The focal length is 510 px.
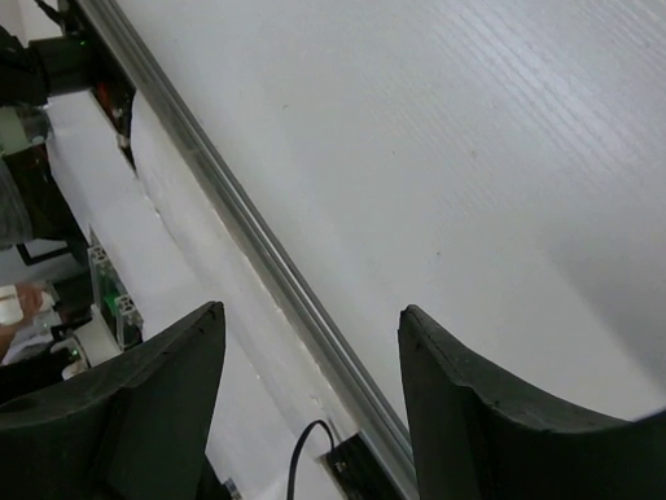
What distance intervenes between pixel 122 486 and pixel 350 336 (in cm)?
30.8

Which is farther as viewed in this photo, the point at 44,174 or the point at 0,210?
the point at 0,210

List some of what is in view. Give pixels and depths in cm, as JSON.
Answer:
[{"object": "metal rail", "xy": [254, 233], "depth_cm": 44.4}]

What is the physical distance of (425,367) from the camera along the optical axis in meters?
0.106

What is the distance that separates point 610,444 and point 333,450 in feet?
1.439

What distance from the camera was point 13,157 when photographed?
1308 millimetres

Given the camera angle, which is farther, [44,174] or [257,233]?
[44,174]

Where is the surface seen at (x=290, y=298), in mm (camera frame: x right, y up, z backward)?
(-36, -42, -437)

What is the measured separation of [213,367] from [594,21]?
17.1cm

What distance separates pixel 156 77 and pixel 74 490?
49.0cm

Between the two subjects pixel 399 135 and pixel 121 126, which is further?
pixel 121 126

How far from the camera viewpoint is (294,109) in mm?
334

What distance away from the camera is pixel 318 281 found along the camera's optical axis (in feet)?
1.284

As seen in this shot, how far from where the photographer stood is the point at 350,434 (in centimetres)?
42.3

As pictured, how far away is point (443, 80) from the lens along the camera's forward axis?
23.4cm

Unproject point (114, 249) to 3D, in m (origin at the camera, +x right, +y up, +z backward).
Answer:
(-0.390, 0.001, -0.903)

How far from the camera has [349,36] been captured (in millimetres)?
271

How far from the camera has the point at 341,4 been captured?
0.267m
